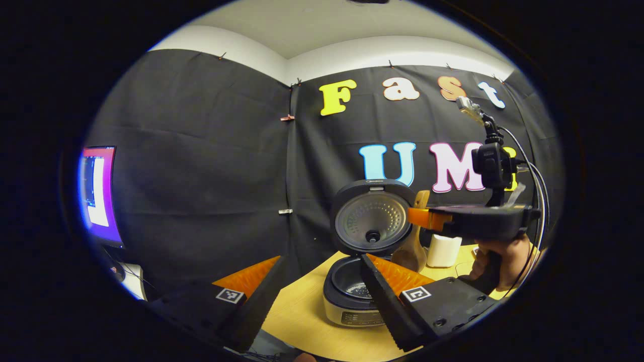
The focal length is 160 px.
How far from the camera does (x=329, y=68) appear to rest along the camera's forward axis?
1103mm

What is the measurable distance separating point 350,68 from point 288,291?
162.9 cm

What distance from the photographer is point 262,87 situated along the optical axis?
2.945ft

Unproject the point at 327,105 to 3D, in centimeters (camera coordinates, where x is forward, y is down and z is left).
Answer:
(102.7, -61.4, -3.9)

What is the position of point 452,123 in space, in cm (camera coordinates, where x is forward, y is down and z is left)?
(66.4, -39.3, -77.7)

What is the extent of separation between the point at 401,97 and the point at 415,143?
0.362m

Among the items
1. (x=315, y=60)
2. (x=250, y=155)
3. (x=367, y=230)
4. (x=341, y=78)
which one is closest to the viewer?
(x=367, y=230)

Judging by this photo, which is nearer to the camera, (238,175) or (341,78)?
(238,175)

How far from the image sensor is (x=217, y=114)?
65.2 cm

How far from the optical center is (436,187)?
733mm

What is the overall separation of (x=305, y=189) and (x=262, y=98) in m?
0.774

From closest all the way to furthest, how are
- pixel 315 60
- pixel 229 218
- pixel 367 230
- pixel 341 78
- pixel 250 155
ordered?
pixel 367 230 → pixel 229 218 → pixel 250 155 → pixel 341 78 → pixel 315 60

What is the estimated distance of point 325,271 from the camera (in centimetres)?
56.1

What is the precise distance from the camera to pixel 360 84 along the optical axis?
0.924m

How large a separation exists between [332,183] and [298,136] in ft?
1.528

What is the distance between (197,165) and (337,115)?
0.899m

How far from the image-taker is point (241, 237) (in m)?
0.739

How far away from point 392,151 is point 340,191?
2.085 feet

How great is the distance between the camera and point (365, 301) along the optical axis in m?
0.223

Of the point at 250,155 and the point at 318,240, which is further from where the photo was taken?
the point at 318,240

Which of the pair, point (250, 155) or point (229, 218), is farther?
point (250, 155)

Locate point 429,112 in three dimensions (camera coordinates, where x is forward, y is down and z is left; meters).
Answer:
(0.738, -0.484, -0.656)

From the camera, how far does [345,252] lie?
44.0cm
